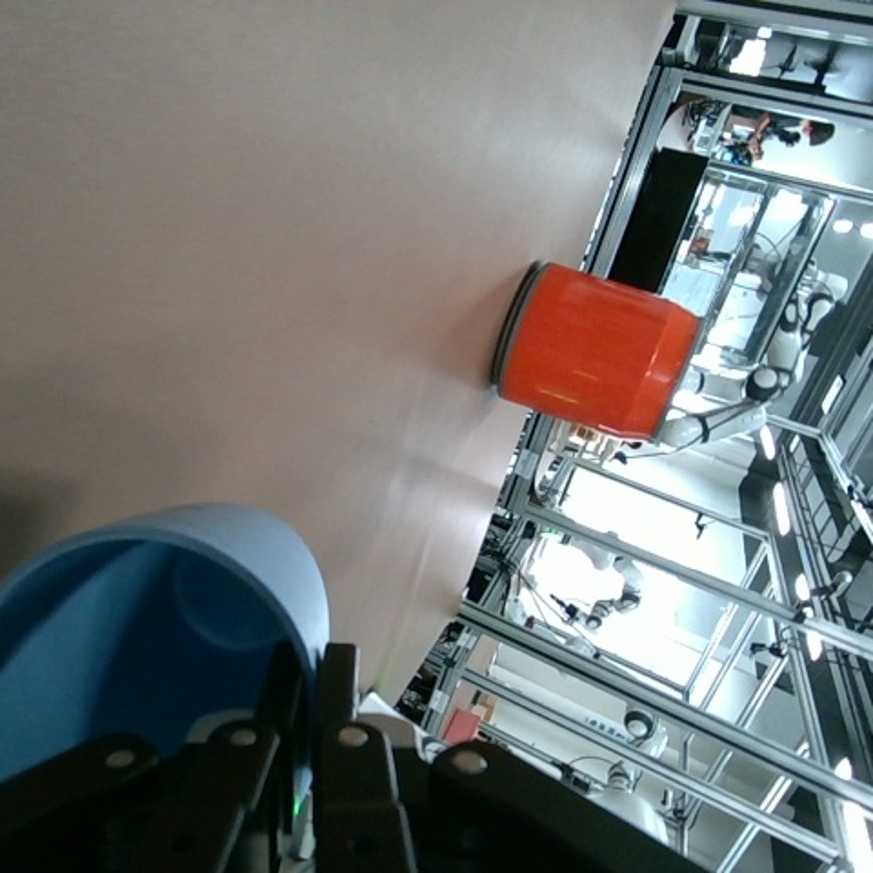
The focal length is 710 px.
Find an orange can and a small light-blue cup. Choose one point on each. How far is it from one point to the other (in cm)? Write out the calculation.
Orange can: pixel (593, 353), depth ≈ 80.0 cm
Small light-blue cup: pixel (140, 628), depth ≈ 21.6 cm
Offset across the image ≈ 37.0 cm
Depth offset = 80.0 - 21.6 = 58.4 cm
Straight-line distance = √(offset across the image² + depth offset²) = √(37.0² + 58.4²) = 69.1 cm
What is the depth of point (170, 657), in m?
0.222
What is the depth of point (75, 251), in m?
0.207
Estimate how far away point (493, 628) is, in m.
1.549
